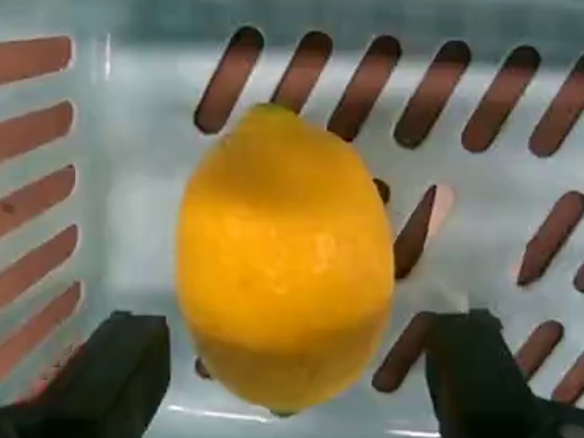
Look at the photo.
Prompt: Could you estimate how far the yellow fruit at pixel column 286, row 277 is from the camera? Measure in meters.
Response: 0.146 meters.

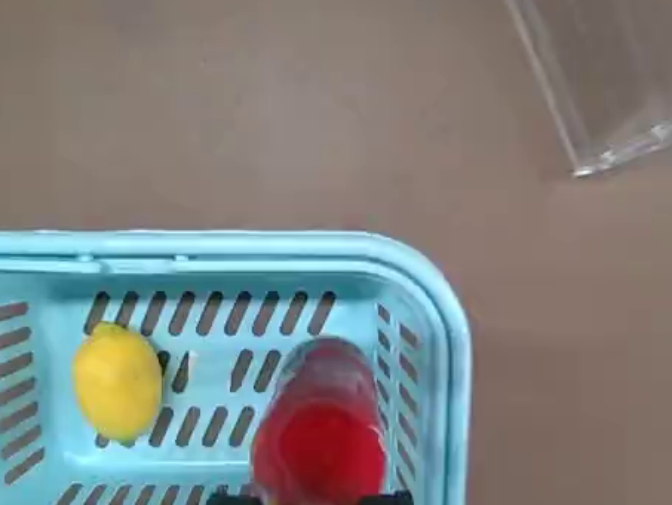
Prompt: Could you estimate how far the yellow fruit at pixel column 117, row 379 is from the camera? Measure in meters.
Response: 0.397 meters.

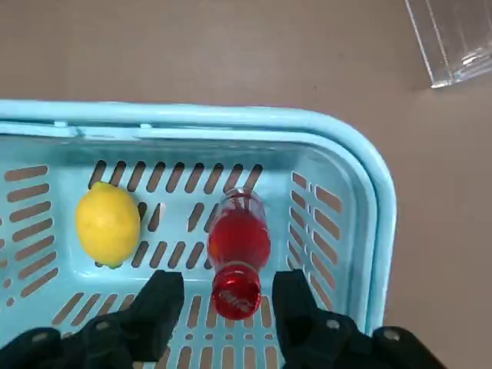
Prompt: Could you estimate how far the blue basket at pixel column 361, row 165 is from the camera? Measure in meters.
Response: 0.162 meters.

